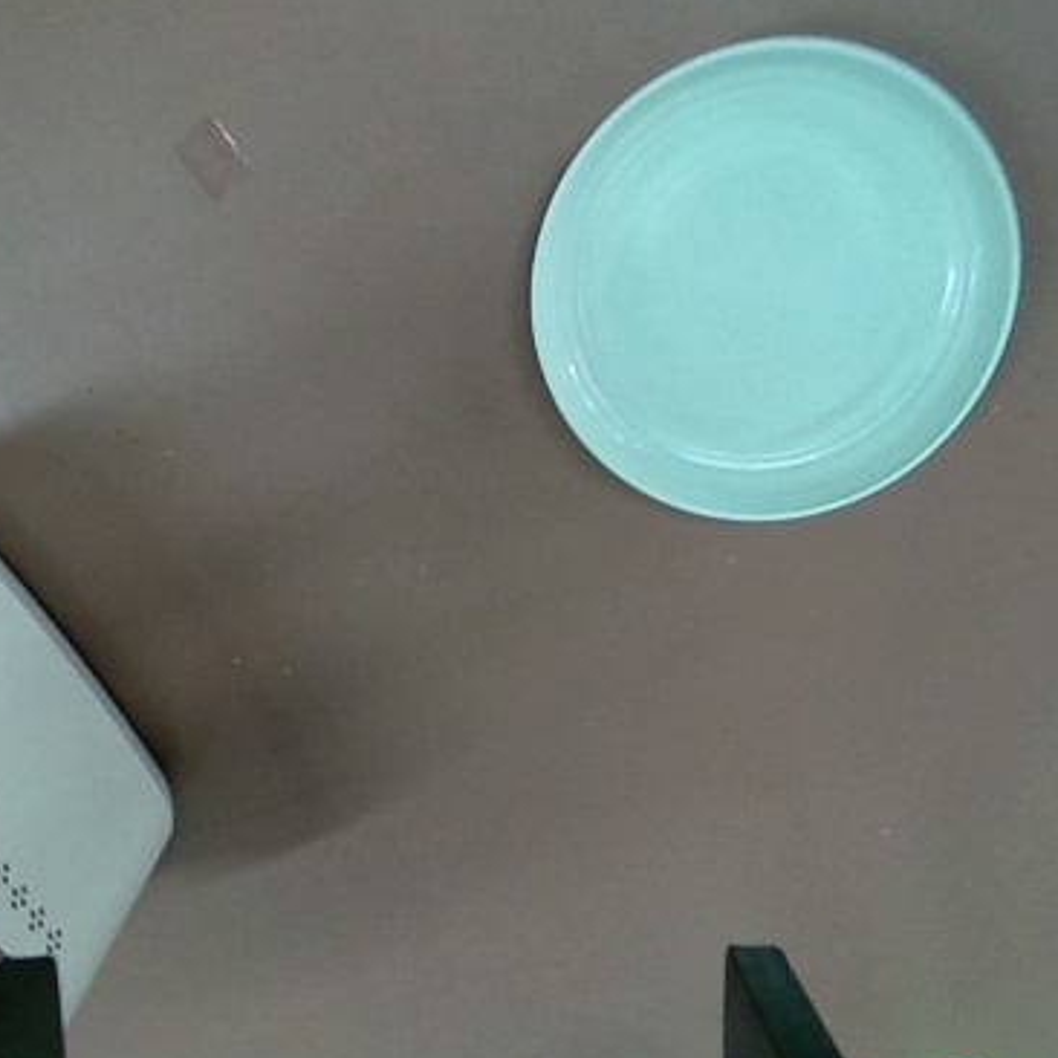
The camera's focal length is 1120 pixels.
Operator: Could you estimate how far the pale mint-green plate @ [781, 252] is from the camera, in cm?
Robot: 47.8 cm
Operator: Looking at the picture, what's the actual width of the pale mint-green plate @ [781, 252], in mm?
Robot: 201 mm
